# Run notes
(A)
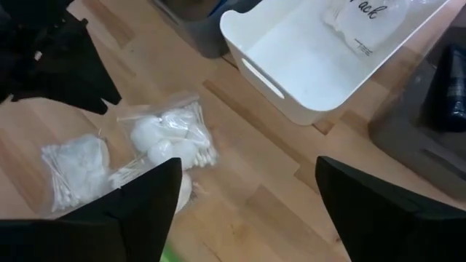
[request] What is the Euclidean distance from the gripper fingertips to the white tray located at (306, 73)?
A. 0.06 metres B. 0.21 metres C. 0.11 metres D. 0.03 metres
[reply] B.
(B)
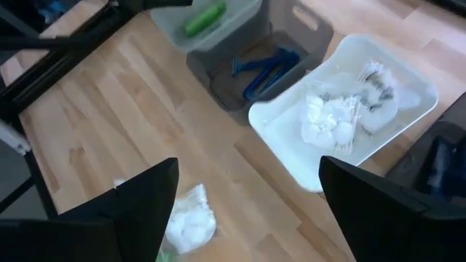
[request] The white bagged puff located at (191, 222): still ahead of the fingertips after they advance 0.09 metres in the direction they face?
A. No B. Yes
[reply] B.
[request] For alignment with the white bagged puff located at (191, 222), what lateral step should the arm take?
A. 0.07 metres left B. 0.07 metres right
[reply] A.
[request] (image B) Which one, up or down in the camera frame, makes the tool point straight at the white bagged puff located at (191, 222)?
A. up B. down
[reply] B.
